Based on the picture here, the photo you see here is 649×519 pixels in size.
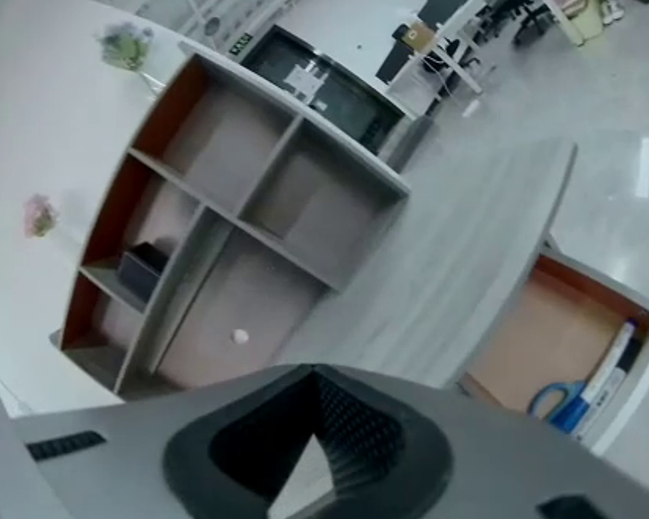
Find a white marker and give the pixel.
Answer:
[607,367]

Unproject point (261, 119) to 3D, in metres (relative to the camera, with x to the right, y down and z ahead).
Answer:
(-0.148, -0.330, 0.500)

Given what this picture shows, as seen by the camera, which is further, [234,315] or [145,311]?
[234,315]

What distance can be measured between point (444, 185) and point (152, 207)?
64.2 cm

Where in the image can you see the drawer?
(563, 341)

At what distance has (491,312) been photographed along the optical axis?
0.178 metres

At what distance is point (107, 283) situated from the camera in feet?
1.376

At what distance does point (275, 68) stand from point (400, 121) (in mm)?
1956

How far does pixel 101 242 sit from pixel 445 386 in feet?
2.256

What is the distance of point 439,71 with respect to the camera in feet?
8.865

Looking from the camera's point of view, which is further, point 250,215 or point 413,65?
point 413,65

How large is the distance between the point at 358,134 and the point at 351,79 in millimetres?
821

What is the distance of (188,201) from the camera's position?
515 mm

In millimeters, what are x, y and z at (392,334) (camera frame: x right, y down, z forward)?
(83, 92, 279)

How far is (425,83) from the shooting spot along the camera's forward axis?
2.834m

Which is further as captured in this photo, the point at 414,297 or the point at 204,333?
the point at 204,333

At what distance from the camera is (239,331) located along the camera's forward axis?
0.610 m

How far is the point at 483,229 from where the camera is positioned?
237 millimetres

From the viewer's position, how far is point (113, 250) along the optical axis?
490 mm
